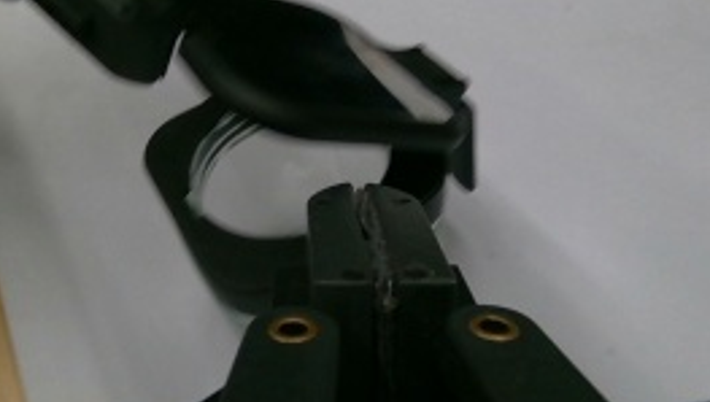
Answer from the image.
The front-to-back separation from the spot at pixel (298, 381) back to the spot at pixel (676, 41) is 0.250 m.
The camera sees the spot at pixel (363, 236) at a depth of 0.093 m.
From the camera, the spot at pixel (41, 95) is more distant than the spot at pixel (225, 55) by 0.183 m.
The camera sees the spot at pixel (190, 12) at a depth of 0.146 m.
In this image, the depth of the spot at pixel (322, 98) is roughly 0.138 m.
